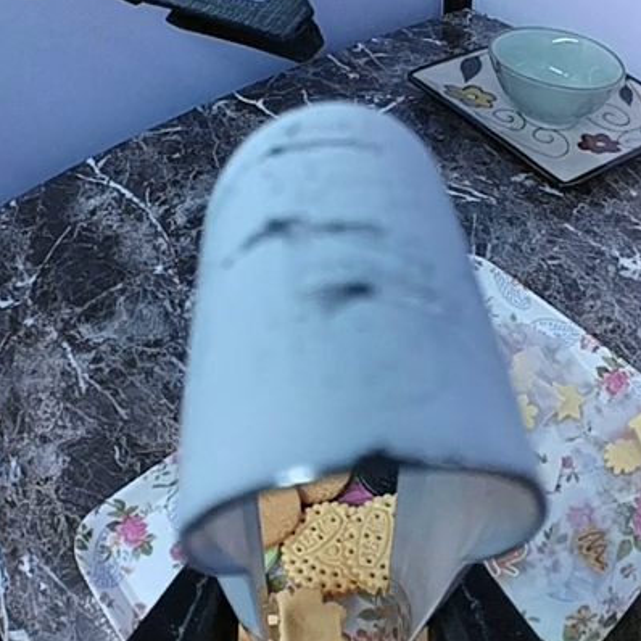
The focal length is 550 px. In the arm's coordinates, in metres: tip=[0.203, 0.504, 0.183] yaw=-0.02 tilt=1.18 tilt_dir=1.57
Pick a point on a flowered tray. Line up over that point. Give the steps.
Flowered tray: at (627, 459)
Where the gripper would land: (350, 638)
Gap right in the picture ≈ 0.150 m
Gap up in the picture ≈ 0.077 m
Picture right, in the arm's axes = (cos(yaw), sin(yaw)) = (cos(-0.02), sin(-0.02)) = (1.000, -0.020)
Picture up, in the arm's axes = (-sin(yaw), cos(yaw)) = (0.020, 1.000)
Move = gap right · picture right + gap up · picture up = 0.150 · (1.000, -0.020) + 0.077 · (0.020, 1.000) = (0.152, 0.074) m
Target = tip + move = (0.203, 0.504) + (0.152, 0.074) = (0.355, 0.578) m
Length of the move = √(0.152² + 0.074²) = 0.169 m
Already lined up (within 0.02 m)? 0.169 ≥ 0.02, so no
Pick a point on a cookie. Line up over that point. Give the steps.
Cookie: at (279, 504)
Where the gripper would land: (350, 638)
Gap right in the picture ≈ -0.032 m
Gap up in the picture ≈ 0.063 m
Picture right, in the arm's axes = (cos(yaw), sin(yaw)) = (cos(-0.02), sin(-0.02)) = (1.000, -0.020)
Picture up, in the arm's axes = (-sin(yaw), cos(yaw)) = (0.020, 1.000)
Move = gap right · picture right + gap up · picture up = -0.032 · (1.000, -0.020) + 0.063 · (0.020, 1.000) = (-0.031, 0.064) m
Target = tip + move = (0.203, 0.504) + (-0.031, 0.064) = (0.172, 0.568) m
Length of the move = √((-0.031)² + 0.064²) = 0.071 m
Already lined up (within 0.02 m)? 0.071 ≥ 0.02, so no
